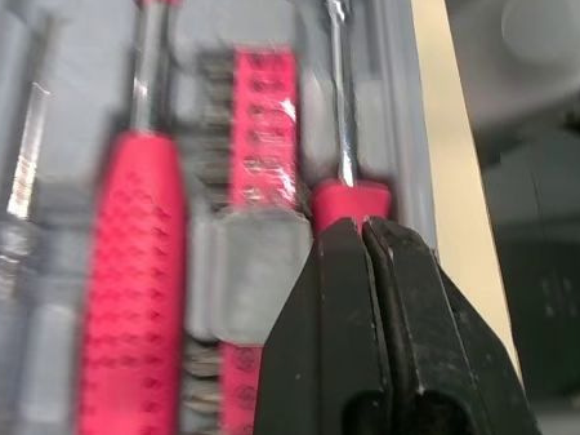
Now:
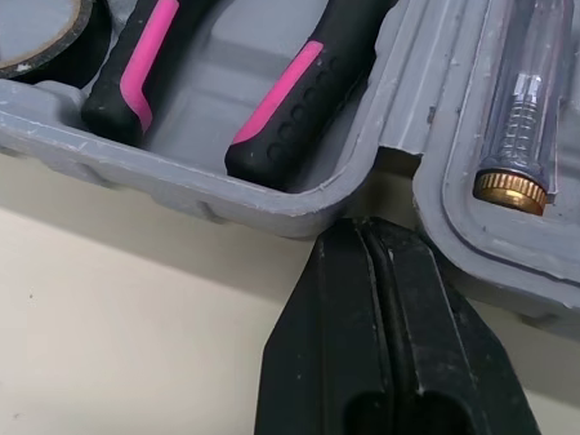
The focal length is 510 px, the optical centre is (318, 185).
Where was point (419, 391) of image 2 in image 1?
on the gripper
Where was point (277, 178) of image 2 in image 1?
out of view
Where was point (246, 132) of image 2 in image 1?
out of view
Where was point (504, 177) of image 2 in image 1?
out of view
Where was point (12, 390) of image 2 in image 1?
out of view
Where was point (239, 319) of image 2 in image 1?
out of view
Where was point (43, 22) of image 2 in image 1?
out of view
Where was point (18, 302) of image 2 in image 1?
out of view
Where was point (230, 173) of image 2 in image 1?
out of view
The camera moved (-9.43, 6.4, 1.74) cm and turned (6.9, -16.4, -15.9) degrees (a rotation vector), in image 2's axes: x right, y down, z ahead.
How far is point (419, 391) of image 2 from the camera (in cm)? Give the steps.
Match in image 1: it moves with the camera, so can't triangulate
Depth by eye ≈ 5.6 cm
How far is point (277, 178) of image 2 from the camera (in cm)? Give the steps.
Match in image 1: out of view, so can't triangulate
Depth by eye ≈ 8.9 cm
